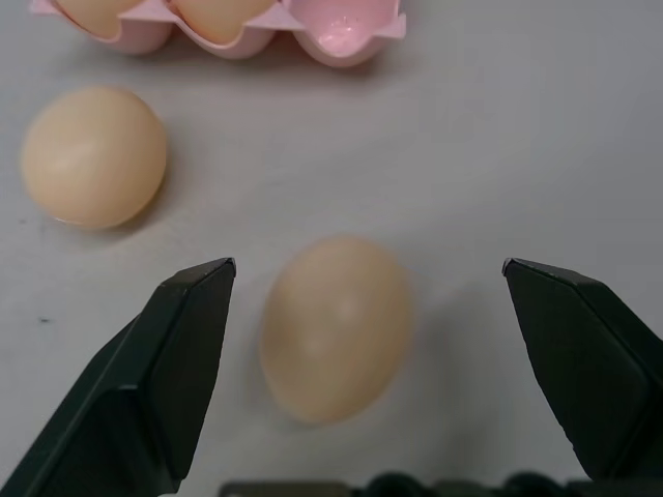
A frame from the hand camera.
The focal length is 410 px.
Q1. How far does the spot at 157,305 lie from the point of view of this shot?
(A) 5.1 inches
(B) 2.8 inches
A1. B

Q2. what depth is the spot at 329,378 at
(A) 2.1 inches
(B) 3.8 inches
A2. B

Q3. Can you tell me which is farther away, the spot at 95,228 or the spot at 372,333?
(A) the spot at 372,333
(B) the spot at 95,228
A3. B

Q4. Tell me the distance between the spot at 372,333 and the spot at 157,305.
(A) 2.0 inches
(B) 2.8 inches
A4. A

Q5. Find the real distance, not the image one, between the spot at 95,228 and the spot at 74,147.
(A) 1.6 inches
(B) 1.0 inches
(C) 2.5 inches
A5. B

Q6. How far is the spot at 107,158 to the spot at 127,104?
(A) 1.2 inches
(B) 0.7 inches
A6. B

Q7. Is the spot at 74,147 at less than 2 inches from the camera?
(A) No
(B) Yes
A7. A

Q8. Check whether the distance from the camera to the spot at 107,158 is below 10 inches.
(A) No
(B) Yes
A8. B

